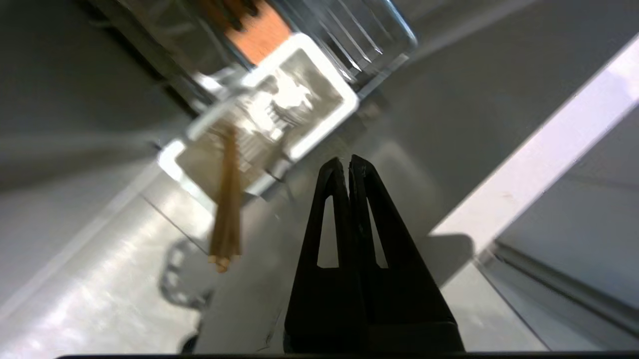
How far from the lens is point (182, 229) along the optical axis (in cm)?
88.1

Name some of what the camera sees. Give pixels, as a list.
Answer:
- pulled-out chrome wire dish rack [379,35]
- light-brown wooden chopsticks [227,199]

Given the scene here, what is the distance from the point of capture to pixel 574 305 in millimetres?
654

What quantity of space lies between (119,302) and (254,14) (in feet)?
2.98

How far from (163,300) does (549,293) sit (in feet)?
3.20

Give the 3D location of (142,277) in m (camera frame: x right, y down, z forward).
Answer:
(-0.484, 0.261, 0.887)

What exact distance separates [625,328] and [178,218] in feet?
3.26

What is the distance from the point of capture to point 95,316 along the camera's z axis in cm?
88.6

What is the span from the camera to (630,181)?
377mm

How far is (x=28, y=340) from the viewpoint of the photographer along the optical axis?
887 mm

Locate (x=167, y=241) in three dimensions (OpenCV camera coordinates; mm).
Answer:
(-410, 157, 881)

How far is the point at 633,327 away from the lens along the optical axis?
0.56m

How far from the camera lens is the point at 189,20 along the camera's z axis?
310 mm

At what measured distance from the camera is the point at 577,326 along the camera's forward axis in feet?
2.07
